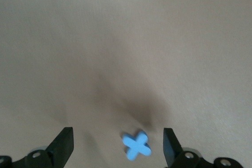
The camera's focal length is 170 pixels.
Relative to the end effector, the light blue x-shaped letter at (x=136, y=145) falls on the right.
